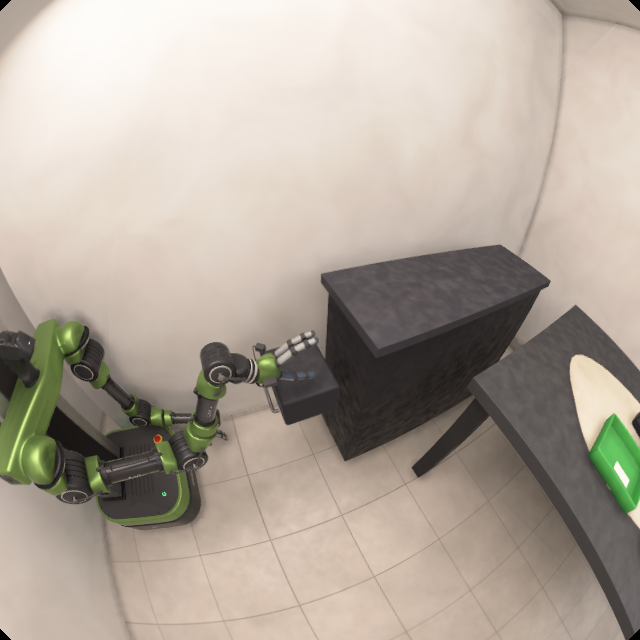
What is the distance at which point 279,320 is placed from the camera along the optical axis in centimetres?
109.1

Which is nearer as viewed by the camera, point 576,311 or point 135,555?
point 135,555

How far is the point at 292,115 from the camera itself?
23.86 inches

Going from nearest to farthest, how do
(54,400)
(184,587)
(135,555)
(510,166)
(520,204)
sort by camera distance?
(54,400) → (184,587) → (135,555) → (510,166) → (520,204)

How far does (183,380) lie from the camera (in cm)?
108.4

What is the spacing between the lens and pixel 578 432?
1.600ft

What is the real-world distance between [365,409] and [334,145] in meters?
0.86

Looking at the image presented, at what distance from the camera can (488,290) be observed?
31.53 inches

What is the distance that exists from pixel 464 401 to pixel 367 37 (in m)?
1.85

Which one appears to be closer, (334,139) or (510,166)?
(334,139)

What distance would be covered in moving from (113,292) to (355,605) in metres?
1.55

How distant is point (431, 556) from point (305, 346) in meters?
1.18

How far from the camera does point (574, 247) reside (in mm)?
1117

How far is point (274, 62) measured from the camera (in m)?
0.48

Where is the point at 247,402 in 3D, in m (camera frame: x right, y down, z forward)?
(-0.393, 0.447, 1.370)

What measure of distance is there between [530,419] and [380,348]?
1.639 ft

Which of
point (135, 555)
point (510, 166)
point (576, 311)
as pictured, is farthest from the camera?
point (510, 166)

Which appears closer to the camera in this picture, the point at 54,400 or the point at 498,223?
the point at 54,400

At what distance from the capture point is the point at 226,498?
3.405ft

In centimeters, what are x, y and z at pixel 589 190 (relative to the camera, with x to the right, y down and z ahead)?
(161.9, -77.8, 88.1)

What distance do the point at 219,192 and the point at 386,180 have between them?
1.891ft

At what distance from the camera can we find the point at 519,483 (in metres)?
1.02

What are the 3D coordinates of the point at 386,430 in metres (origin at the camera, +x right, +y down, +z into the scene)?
(0.303, 0.503, 1.126)
